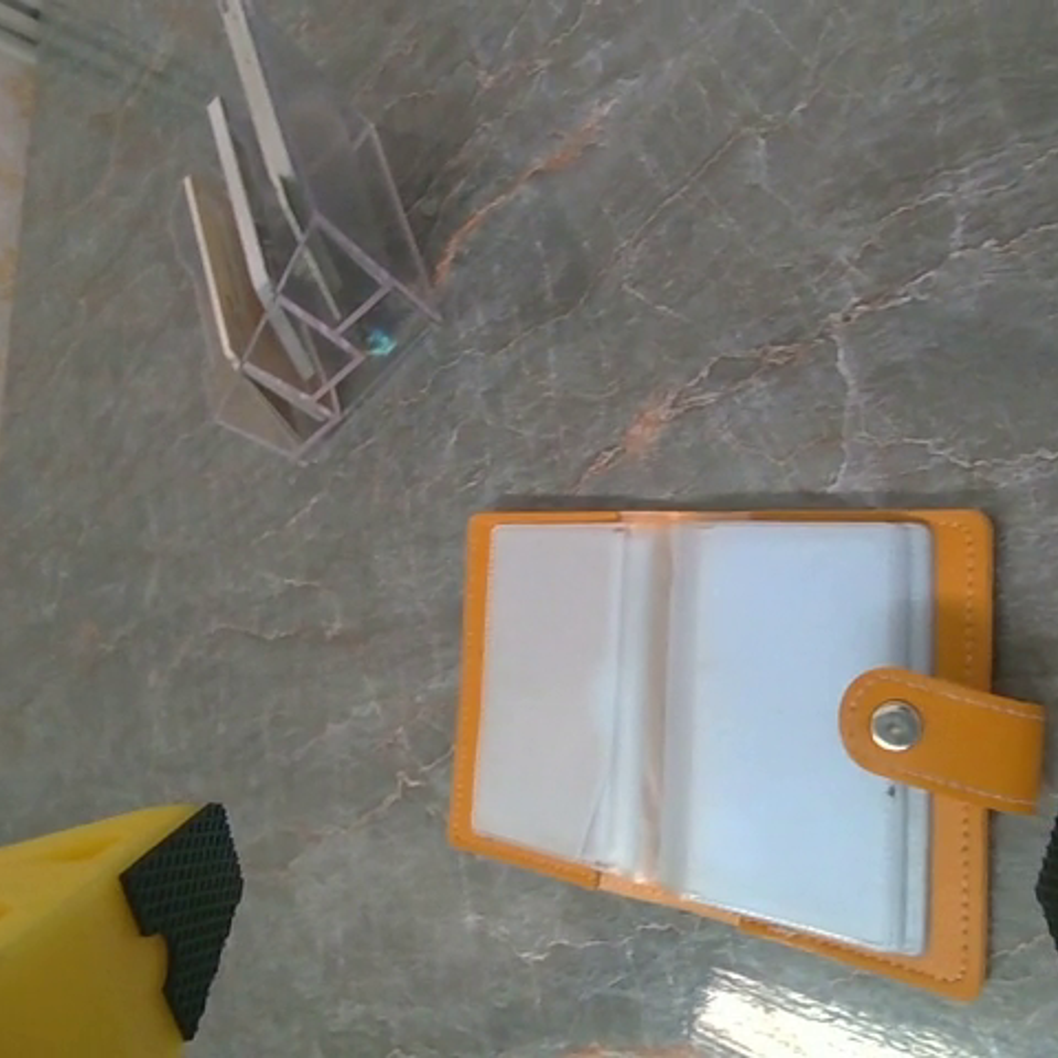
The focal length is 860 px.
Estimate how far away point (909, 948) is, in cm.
18.5
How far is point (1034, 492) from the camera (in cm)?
18.3
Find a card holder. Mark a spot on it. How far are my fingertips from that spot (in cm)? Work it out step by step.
Where the fingertips would meet: at (638, 845), depth ≈ 9.3 cm
Card holder: at (926, 942), depth ≈ 18.4 cm
Forward = object depth − fingertip depth = 18.4 − 9.3 = 9.1 cm
Right of the fingertips ≈ 6.3 cm
Down from the fingertips ≈ 5.6 cm
Total distance = √(forward² + right² + down²) = √(9.1² + 6.3² + 5.6²) = 12.4 cm
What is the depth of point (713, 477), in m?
0.23
